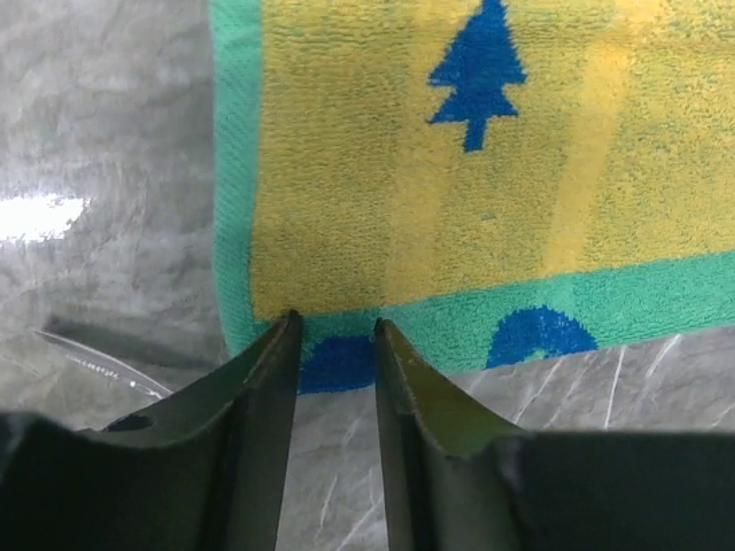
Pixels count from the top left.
Question: Estimate the distance between the camera and the point at [256, 172]. Measure in meters. Tell me briefly.
Answer: About 0.127 m from the camera.

Question: How far away does the point at [479, 67] sit from the point where this was shot (meters)? Answer in a sentence.
Answer: I'd estimate 0.130 m.

Question: Camera-wise, the point at [260, 468] or the point at [266, 246], which is closer? Tell me briefly.
Answer: Should be the point at [260, 468].

Question: What's the range from the camera to the point at [152, 118] (meters)? Tell me briefly.
Answer: Somewhere near 0.123 m.

Question: How much distance separates the camera from the point at [266, 503] (meters)? Tell me briefly.
Answer: Somewhere near 0.115 m.

